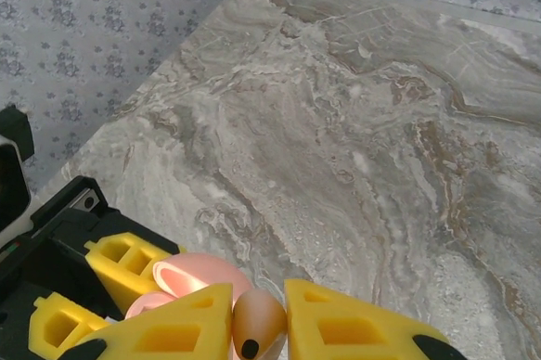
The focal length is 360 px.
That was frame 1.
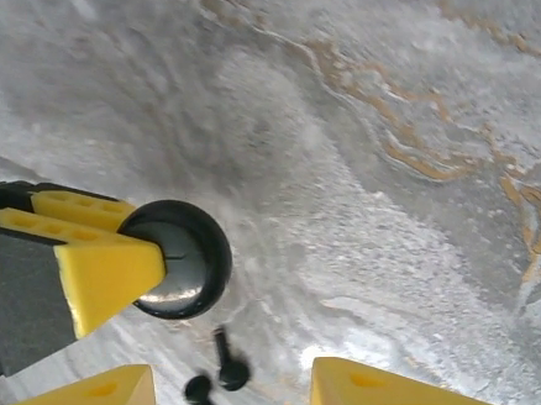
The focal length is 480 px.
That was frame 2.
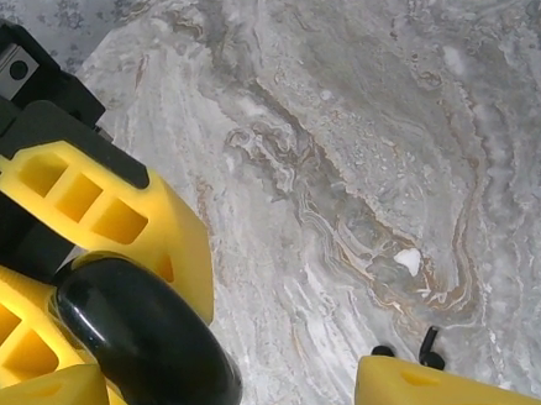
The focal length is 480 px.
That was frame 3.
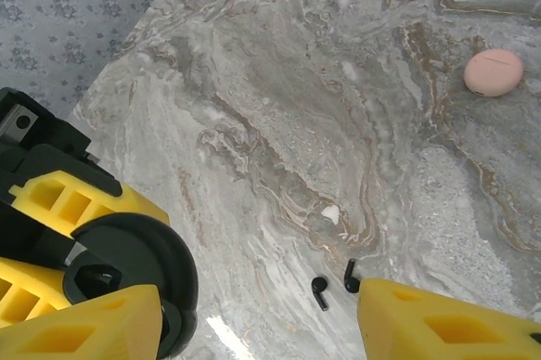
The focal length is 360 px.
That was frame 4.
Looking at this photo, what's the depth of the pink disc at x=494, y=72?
Looking through the camera, the pink disc at x=494, y=72 is about 35.2 centimeters away.
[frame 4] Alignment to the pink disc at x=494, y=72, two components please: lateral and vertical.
You point straight at the pink disc at x=494, y=72 after moving 23.5 centimeters to the right and 0.0 centimeters up.
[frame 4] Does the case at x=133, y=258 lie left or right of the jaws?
Horizontally, the case at x=133, y=258 is offset from the gripper to the left.
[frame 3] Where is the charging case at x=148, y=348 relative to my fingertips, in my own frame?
For the tool tip to get to the charging case at x=148, y=348, move it 1.6 centimeters to the left, 0.4 centimeters up and 0.5 centimeters forward.
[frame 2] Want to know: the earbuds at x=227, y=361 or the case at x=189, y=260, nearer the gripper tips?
From the fingertips, the nearer of the earbuds at x=227, y=361 and the case at x=189, y=260 is the case.
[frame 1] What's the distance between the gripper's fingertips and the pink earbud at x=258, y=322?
The distance from the fingertips to the pink earbud at x=258, y=322 is 0.8 centimeters.
